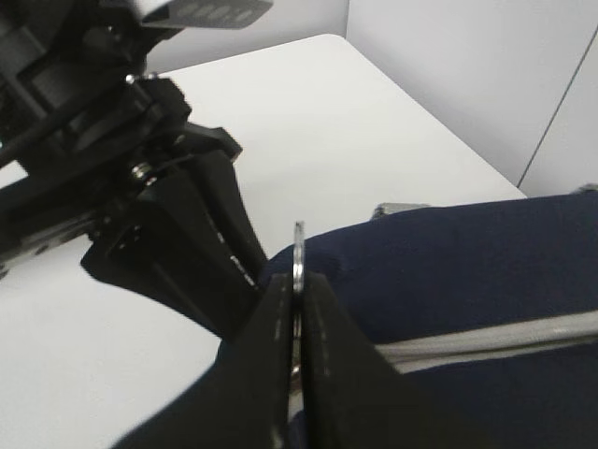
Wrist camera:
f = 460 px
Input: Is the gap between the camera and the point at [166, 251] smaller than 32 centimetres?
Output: Yes
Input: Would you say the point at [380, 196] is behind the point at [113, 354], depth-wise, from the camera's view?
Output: Yes
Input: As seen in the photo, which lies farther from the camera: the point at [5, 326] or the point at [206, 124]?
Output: The point at [206, 124]
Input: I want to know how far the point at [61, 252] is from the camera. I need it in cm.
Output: 48 centimetres
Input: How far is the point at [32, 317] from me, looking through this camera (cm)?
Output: 42 centimetres
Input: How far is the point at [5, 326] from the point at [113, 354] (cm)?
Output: 11 centimetres
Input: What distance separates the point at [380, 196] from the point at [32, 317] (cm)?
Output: 37 centimetres
